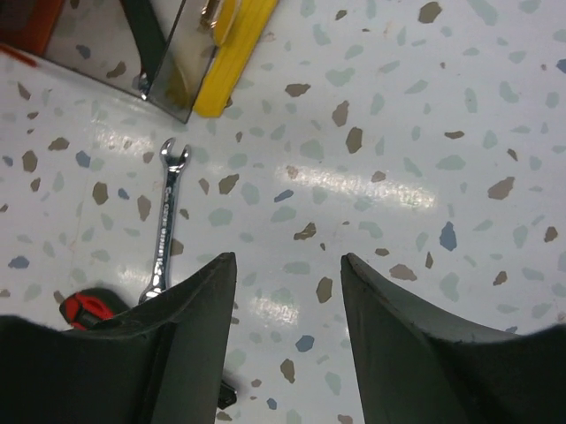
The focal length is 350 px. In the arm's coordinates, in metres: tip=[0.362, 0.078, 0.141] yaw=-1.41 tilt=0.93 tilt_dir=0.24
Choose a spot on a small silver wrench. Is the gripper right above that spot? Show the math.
Small silver wrench: at (166, 222)
Where the gripper would land: (304, 248)
Error right in the picture ≈ -0.112 m
Error up in the picture ≈ 0.019 m
Picture right, in the arm's axes = (cos(yaw), sin(yaw)) = (cos(-1.41), sin(-1.41)) = (0.160, -0.987)
Picture up, in the arm's axes = (-sin(yaw), cos(yaw)) = (0.987, 0.160)
Move = error right × picture right + error up × picture up = -0.112 × (0.160, -0.987) + 0.019 × (0.987, 0.160) = (0.001, 0.114) m
New position = tip + move = (0.362, 0.078) + (0.001, 0.114) = (0.363, 0.192) m
Distance to move = √(0.001² + 0.114²) = 0.114 m
Lined up (within 0.02 m)? 0.114 ≥ 0.02, so no
